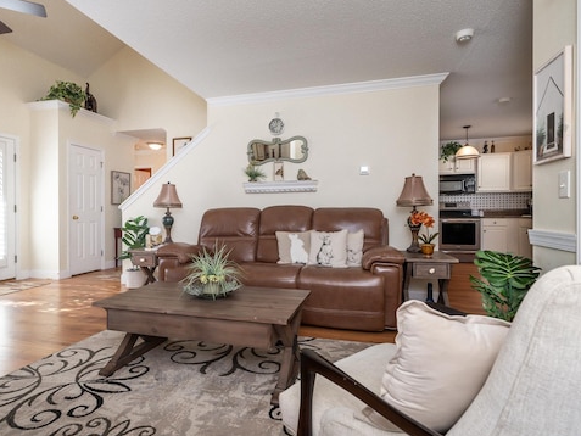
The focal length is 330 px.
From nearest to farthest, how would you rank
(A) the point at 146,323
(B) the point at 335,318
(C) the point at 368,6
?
(A) the point at 146,323, (C) the point at 368,6, (B) the point at 335,318

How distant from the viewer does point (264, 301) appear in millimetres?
2083

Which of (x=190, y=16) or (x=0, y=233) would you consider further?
(x=0, y=233)

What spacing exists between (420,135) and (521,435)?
139 inches

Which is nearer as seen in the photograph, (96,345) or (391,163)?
(96,345)

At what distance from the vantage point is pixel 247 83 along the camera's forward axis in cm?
377

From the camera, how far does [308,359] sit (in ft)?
3.29

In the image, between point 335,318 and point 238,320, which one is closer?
point 238,320

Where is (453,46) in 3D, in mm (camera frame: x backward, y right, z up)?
(-2989, 1480, 1564)

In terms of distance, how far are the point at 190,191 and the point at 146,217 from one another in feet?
2.39

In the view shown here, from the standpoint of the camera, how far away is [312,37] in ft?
9.05

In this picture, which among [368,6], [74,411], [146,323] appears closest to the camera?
[74,411]

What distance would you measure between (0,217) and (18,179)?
57cm

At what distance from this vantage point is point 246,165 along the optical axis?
4239 millimetres

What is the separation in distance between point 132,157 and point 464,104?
570cm

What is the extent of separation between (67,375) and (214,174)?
2802 mm

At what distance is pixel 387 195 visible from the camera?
12.7 ft

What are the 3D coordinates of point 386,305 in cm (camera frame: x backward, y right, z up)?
(-280, 79, -71)

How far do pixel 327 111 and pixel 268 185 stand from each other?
45.8 inches

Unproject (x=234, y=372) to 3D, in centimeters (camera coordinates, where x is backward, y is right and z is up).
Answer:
(-211, -36, -97)

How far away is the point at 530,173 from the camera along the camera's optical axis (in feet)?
20.5

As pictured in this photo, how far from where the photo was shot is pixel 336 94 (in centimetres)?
395

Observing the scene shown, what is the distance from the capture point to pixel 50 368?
2.08m
